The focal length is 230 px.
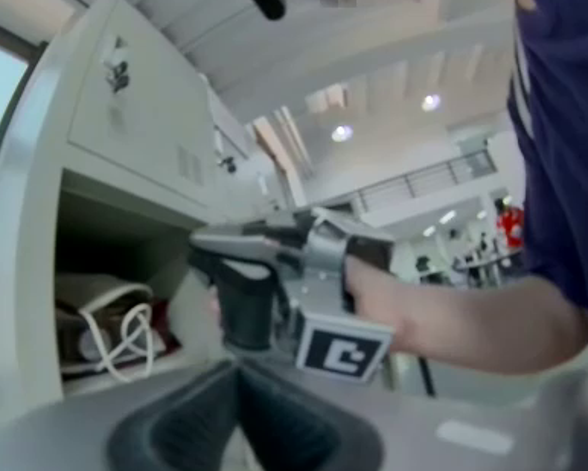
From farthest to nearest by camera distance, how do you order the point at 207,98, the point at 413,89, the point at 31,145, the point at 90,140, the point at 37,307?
the point at 413,89 → the point at 207,98 → the point at 90,140 → the point at 31,145 → the point at 37,307

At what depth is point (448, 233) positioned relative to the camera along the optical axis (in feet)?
19.45

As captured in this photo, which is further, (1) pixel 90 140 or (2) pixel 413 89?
(2) pixel 413 89

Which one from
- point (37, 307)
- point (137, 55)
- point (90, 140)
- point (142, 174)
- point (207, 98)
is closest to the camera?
point (37, 307)

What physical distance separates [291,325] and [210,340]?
0.851ft

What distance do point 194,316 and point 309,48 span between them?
1974 mm

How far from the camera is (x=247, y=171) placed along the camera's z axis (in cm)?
65.8

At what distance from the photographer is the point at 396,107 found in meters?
5.89

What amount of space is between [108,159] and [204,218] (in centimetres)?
18.1

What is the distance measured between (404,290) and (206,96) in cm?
62.0

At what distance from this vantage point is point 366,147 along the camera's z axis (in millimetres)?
6185

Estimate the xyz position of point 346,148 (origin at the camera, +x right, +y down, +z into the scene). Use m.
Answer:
(1.507, -2.388, 6.343)

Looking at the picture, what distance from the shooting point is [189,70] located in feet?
1.56

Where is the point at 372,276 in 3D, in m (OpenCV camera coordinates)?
(0.060, 0.030, 0.175)

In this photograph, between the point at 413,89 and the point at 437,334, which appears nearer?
the point at 437,334

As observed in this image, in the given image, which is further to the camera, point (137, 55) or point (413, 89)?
point (413, 89)

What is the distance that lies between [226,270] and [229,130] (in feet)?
1.76

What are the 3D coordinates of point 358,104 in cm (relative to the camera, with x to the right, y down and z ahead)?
(165.2, -310.6, 525.0)

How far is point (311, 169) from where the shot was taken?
6565 mm

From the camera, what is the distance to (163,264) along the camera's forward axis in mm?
396

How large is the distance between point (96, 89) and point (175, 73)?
27.1 centimetres

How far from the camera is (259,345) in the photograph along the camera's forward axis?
16.3 centimetres

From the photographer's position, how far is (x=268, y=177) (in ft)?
2.92
